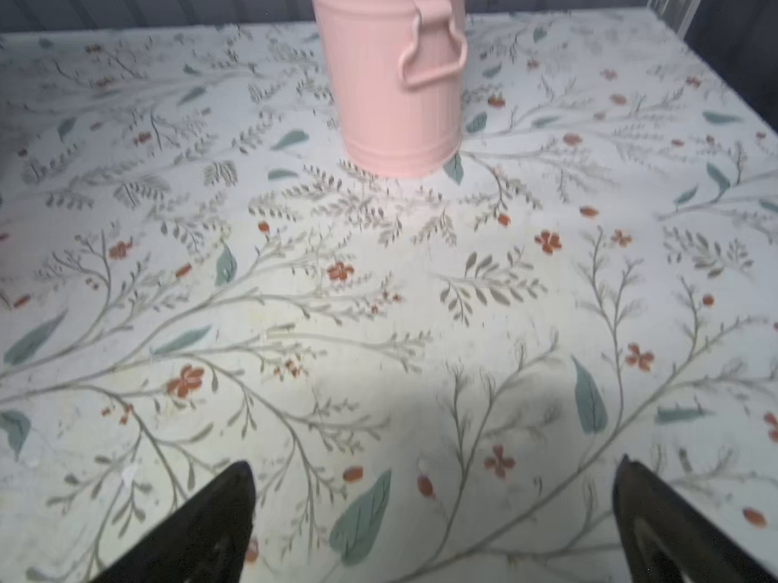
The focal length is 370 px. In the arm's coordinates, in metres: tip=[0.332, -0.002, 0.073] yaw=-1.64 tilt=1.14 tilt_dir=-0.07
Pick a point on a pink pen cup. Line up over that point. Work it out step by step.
Pink pen cup: at (397, 69)
Spot straight below the gripper: (440, 523)
Gap right in the picture ≈ -0.027 m
Gap up in the picture ≈ 0.183 m
Picture right, in the arm's axes = (cos(yaw), sin(yaw)) = (cos(-1.64), sin(-1.64)) = (-0.069, -0.998)
Picture up, in the arm's axes = (-sin(yaw), cos(yaw)) = (0.998, -0.069)
Move = gap right × picture right + gap up × picture up = -0.027 × (-0.069, -0.998) + 0.183 × (0.998, -0.069) = (0.184, 0.014) m
Goal = tip + move = (0.332, -0.002) + (0.184, 0.014) = (0.516, 0.012) m
Distance to move = √(0.184² + 0.014²) = 0.185 m
Lined up to begin with (within 0.02 m)? 0.185 ≥ 0.02, so no
